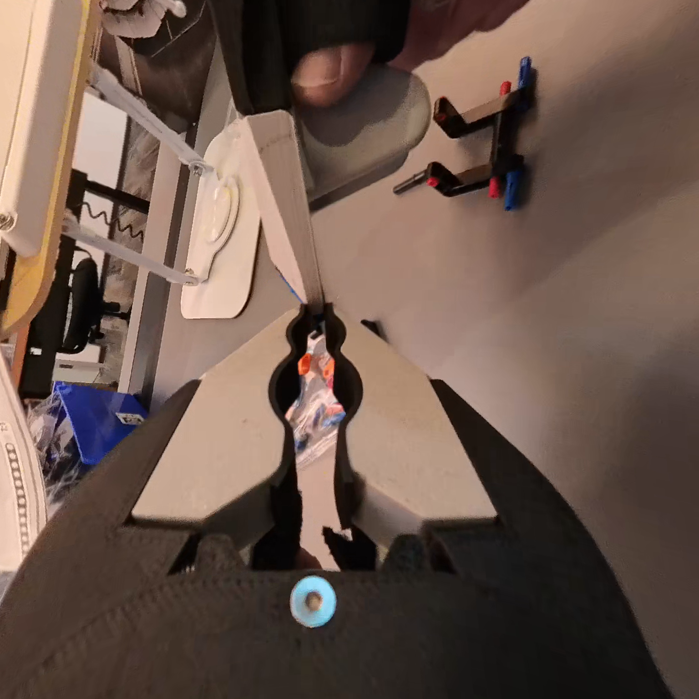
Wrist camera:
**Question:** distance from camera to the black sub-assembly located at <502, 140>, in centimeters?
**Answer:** 17.9

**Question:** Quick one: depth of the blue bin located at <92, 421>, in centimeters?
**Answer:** 38.3

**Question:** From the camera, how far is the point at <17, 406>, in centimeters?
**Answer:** 24.3

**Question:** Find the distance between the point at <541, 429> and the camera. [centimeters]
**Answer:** 15.9

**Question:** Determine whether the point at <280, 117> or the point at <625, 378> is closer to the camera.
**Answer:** point at <280, 117>

